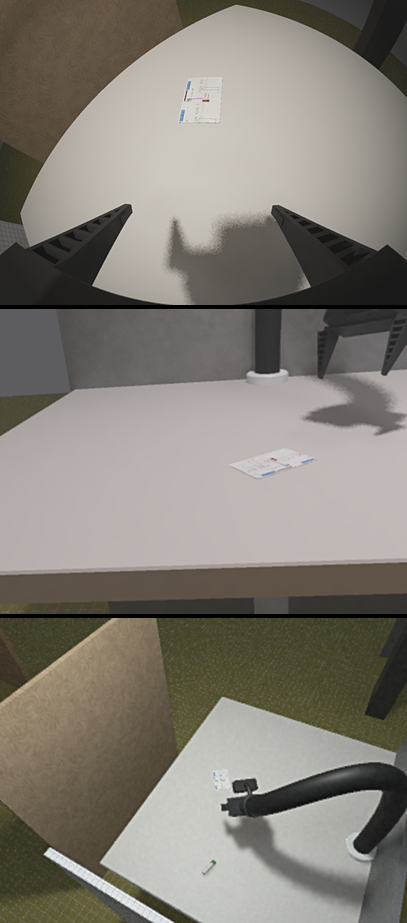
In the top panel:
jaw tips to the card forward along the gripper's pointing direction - 140 millimetres
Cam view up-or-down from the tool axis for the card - up
